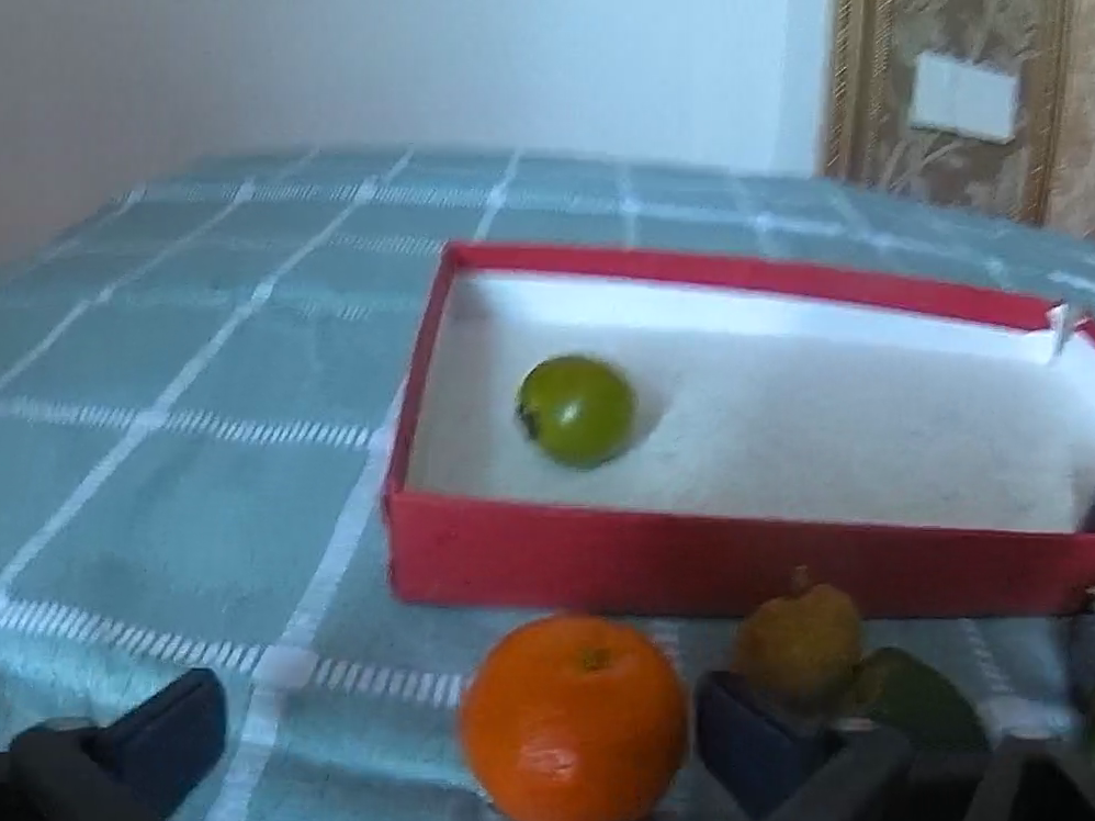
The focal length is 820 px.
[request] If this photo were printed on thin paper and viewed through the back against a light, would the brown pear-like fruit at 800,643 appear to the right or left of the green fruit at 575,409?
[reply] Left
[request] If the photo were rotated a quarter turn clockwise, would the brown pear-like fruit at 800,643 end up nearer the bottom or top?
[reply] Bottom
